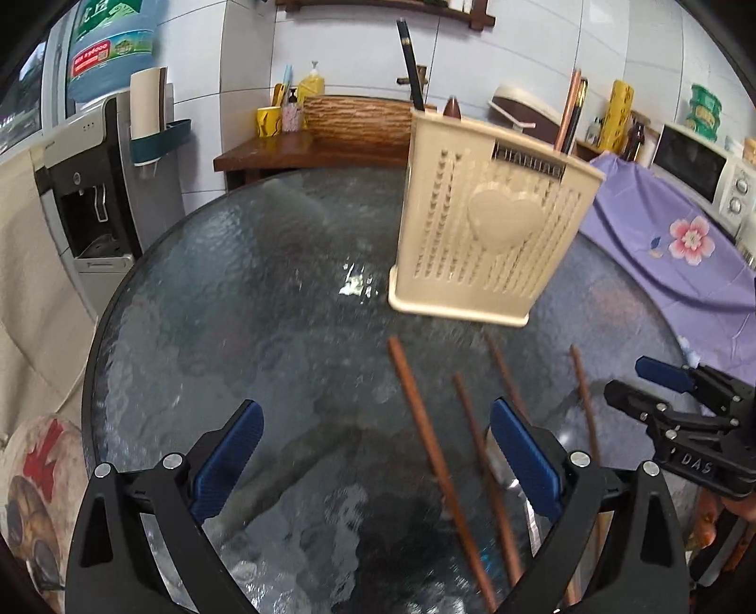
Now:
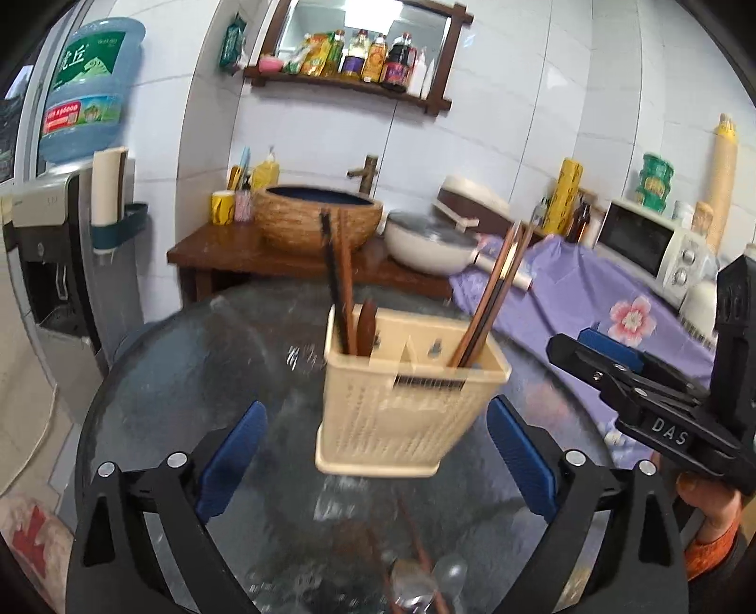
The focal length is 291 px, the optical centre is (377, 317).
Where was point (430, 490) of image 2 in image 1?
[522, 347]
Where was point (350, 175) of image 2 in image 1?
[400, 82]
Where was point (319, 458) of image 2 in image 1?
[393, 296]
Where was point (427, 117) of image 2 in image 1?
[472, 32]
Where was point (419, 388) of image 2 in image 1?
[518, 171]
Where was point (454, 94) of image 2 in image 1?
[497, 11]
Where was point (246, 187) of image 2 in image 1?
[292, 100]
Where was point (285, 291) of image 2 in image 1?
[343, 172]
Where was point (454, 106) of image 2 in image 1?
[498, 22]
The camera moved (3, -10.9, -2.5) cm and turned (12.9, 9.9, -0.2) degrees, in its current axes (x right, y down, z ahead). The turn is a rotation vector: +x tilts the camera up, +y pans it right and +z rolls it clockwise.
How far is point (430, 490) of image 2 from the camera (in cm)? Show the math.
Match in image 1: (522, 347)
Lens distortion: too large to triangulate
Depth by eye ≈ 26.7 cm
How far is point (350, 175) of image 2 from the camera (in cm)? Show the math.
Match in image 1: (400, 82)
Lens distortion: too large to triangulate
Depth by eye ≈ 88.1 cm
